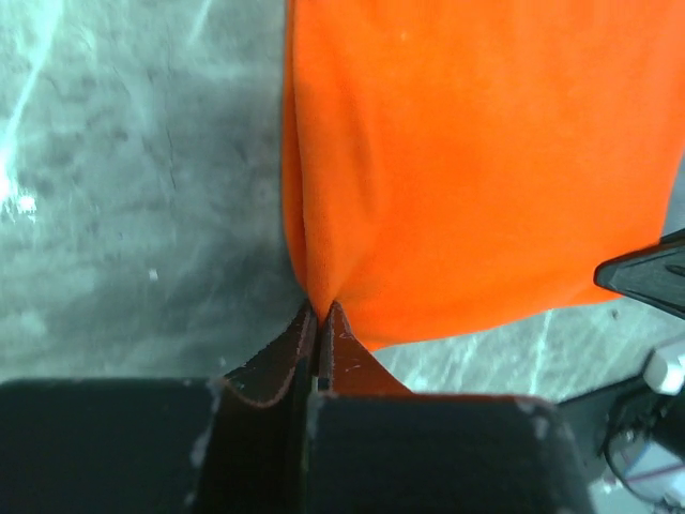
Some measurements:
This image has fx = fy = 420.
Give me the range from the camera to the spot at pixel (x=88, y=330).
12.7 centimetres
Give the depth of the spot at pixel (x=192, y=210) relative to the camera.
12.9 centimetres
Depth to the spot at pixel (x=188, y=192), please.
12.7 centimetres
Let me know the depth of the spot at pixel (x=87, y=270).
12.1 centimetres
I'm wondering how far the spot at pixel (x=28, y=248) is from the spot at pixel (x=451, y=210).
14.7 centimetres
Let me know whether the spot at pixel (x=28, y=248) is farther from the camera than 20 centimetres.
nope
